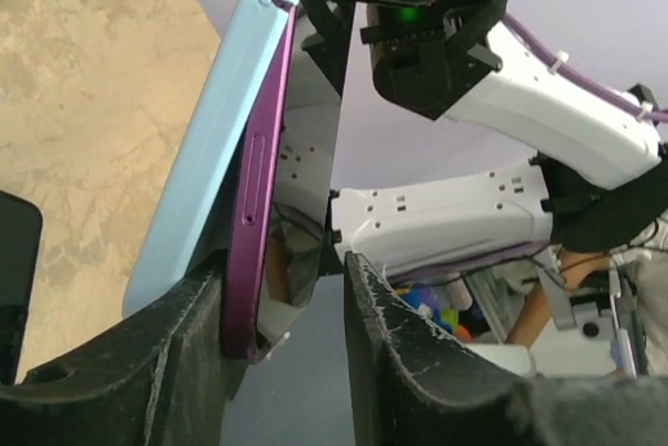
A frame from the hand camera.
(1) Distance, please: fingertips to the purple phone at [260, 176]. Answer in centimetres. No need to be exact. Answer in JSON.
Solution: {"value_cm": 4}
(2) The light blue case at [208, 124] closer than 8 centimetres to the fingertips? Answer in JSON.
Solution: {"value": true}
